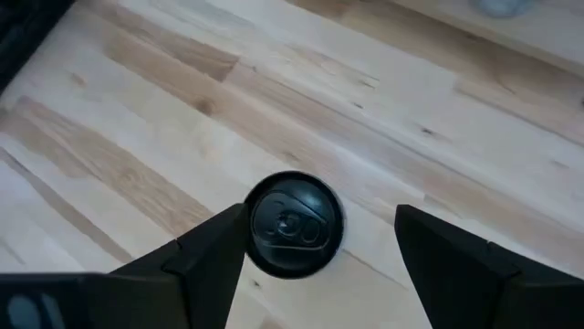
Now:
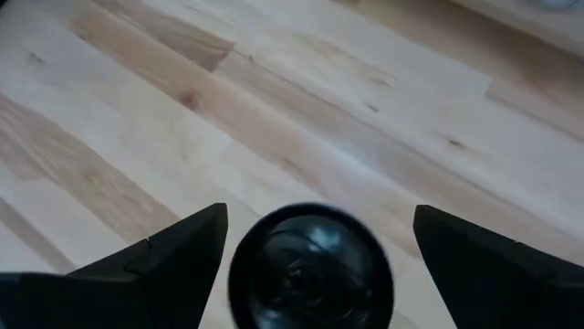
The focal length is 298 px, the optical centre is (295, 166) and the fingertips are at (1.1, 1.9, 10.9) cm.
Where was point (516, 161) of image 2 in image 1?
[480, 145]
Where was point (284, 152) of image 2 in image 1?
[285, 146]
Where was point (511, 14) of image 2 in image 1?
[466, 22]
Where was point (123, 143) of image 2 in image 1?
[152, 145]
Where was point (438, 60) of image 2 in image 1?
[413, 62]
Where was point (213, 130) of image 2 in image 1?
[226, 130]
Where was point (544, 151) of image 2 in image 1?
[503, 135]
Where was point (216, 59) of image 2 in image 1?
[225, 71]
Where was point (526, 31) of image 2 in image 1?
[480, 35]
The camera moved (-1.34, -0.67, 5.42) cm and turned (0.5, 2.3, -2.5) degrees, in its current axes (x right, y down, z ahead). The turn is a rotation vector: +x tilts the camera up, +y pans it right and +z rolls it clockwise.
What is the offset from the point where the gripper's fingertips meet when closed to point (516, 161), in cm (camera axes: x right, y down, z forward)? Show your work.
In image 1: (480, 145)
Lens distortion: small
Without the rotation = (480, 145) rotated by (-0.5, -2.3, 2.5) degrees = (464, 156)
Disparity in x = 464 - 516 = -52 px
Pixels from centre = 464 - 295 = 169 px
Depth = (focal length · move right - pixels from centre · move ahead) / disparity = (298 · (-1.34) - 169 · 5.42) / (-52) = (-399.32 - 915.98) / (-52) = -1315.3 / (-52) = 25.3 cm
Right of the camera ≈ 19.0 cm
Down from the camera ≈ -0.4 cm
From the fingertips = (right, down, depth) - fingertips = (19.0, -0.4, 25.3) - (1.1, 1.9, 10.9) = (17.9, -2.3, 14.4) cm
Between the fingers? no
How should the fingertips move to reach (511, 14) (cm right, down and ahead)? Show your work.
In image 1: (466, 22)
Lens distortion: small
Without the rotation = (466, 22) rotated by (-0.5, -2.3, 2.5) degrees = (456, 35)
Disparity in x = 456 - 511 = -55 px
Pixels from centre = 456 - 295 = 161 px
Depth = (focal length · move right - pixels from centre · move ahead) / disparity = (298 · (-1.34) - 161 · 5.42) / (-55) = (-399.32 - 872.62) / (-55) = -1271.94 / (-55) = 23.1 cm
Right of the camera ≈ 17.0 cm
Down from the camera ≈ -12.0 cm
From the fingertips = (right, down, depth) - fingertips = (17.0, -12.0, 23.1) - (1.1, 1.9, 10.9) = (15.9, -13.9, 12.2) cm
Between the fingers? no
